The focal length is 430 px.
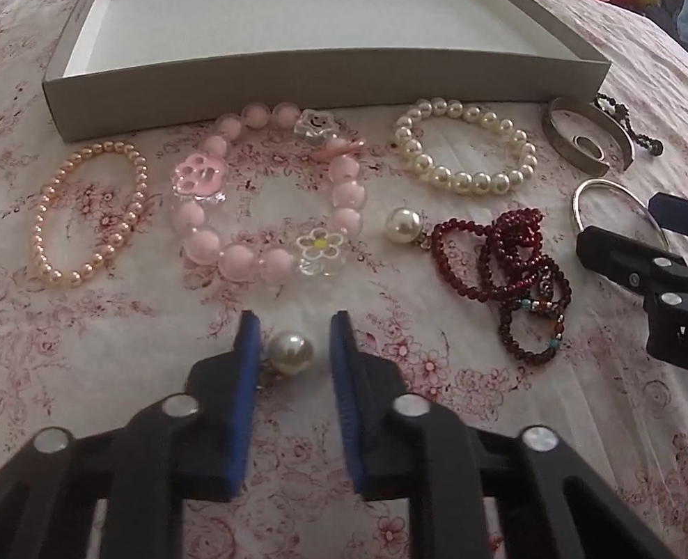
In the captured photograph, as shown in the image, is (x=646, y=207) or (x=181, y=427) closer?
(x=181, y=427)

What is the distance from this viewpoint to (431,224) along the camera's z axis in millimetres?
163

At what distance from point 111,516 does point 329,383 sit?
81mm

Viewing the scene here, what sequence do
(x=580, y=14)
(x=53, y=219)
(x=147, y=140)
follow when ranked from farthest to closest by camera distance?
(x=580, y=14), (x=147, y=140), (x=53, y=219)

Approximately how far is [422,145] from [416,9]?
6.48 inches

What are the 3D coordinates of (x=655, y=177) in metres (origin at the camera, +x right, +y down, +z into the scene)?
(0.201, -0.055, 0.214)

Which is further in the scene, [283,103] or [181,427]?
[283,103]

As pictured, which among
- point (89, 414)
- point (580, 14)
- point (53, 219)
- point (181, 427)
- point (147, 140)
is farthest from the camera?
point (580, 14)

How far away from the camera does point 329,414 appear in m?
0.12

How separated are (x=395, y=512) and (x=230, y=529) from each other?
0.04 m

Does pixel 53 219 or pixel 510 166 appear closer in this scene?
pixel 53 219

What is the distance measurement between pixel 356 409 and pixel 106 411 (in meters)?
0.08

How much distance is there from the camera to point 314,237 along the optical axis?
14.4cm

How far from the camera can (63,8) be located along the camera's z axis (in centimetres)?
23.3

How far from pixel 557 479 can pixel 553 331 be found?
9.4 cm

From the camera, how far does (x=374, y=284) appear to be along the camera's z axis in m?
0.14

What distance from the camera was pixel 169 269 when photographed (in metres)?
0.14

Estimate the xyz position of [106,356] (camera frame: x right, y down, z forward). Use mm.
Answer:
(-72, 26, 116)

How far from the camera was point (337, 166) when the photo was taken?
161 mm

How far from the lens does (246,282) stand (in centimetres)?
13.8

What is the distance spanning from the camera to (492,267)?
0.16 meters

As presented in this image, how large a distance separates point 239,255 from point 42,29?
0.859ft

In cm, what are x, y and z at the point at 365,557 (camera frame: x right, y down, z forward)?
(0.8, 7.7, 9.9)
